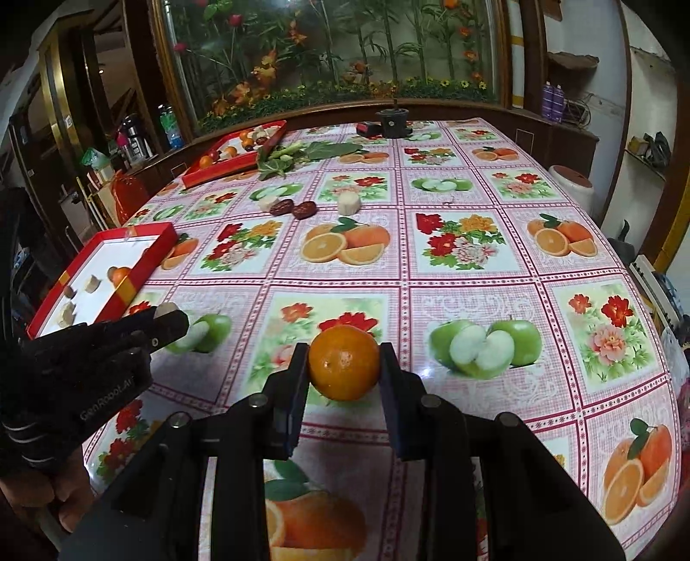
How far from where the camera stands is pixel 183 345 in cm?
19.6

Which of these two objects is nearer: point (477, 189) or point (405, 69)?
point (477, 189)

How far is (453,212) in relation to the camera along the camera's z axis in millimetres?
272

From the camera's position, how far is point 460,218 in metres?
0.26

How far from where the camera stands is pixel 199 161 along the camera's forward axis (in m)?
0.53

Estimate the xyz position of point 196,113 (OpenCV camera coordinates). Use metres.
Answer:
(-0.855, -1.008, 1.148)

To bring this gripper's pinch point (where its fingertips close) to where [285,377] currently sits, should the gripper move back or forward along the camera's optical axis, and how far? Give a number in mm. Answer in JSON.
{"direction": "back", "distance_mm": 42}

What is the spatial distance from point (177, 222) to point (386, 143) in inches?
16.42

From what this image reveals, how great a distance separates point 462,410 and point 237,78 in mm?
1583

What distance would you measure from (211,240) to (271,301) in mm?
156

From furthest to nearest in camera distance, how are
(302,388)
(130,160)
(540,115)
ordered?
(130,160), (540,115), (302,388)

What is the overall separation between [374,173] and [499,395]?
0.34m

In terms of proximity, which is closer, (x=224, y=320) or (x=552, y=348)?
(x=552, y=348)

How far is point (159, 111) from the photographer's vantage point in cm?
102.8

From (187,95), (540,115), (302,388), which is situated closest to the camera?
(302,388)

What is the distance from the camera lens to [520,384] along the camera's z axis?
0.436 ft

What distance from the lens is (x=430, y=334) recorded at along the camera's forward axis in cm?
17.6

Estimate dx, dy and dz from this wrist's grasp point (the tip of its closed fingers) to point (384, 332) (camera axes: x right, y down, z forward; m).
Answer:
(0.029, -0.003, 0.054)

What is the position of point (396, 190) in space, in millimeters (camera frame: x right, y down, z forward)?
(71, -121, 323)

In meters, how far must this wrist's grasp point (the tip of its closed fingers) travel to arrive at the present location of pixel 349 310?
0.07

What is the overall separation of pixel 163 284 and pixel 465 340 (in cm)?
31.2

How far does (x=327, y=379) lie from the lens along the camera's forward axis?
9.7 centimetres

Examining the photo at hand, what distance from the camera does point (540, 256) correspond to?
0.20m

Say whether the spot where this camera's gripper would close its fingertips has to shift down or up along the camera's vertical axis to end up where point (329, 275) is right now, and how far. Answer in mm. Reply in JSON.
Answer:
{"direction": "up", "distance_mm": 44}

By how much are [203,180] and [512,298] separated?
569 mm

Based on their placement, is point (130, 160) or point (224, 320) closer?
point (224, 320)

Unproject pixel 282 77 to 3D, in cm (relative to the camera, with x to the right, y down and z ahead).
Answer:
(-29.9, -105.1, 101.9)
